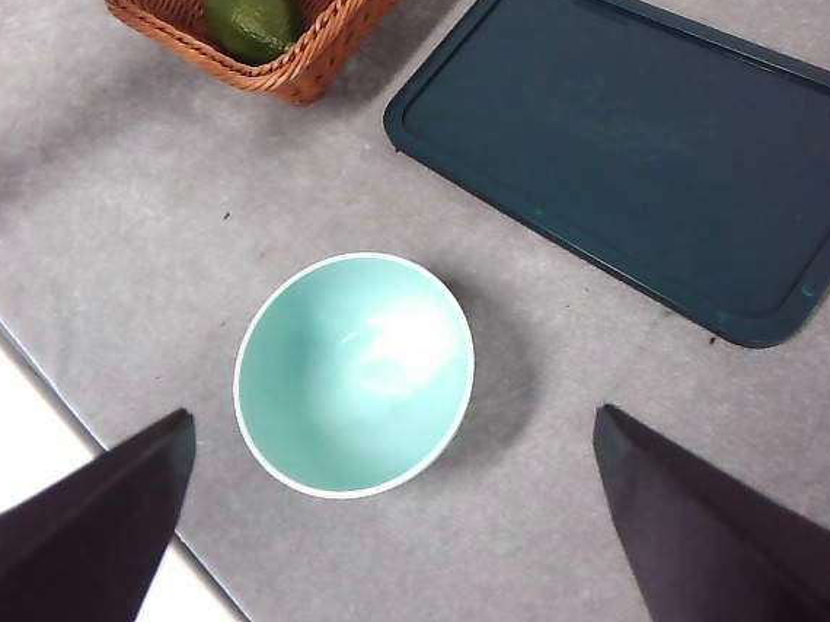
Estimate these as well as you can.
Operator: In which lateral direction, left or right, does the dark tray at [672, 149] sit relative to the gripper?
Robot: right
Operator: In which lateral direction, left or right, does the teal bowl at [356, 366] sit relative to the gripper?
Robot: left
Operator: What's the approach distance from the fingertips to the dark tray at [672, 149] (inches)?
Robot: 11
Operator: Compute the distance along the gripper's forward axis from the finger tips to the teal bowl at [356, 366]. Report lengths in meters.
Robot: 0.22
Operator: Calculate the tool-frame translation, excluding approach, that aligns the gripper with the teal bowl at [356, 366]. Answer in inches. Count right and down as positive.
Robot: (-1, 4)
